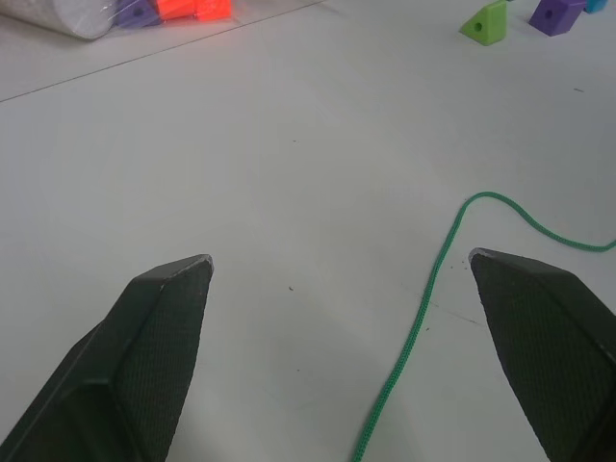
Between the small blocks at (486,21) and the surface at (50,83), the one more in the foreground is the surface at (50,83).
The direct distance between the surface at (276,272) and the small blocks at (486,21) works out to 311 mm.
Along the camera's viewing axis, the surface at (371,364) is 149 mm out.
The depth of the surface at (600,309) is 65 mm.
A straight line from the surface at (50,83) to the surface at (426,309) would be 276 mm long.
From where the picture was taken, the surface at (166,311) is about 72 mm away.
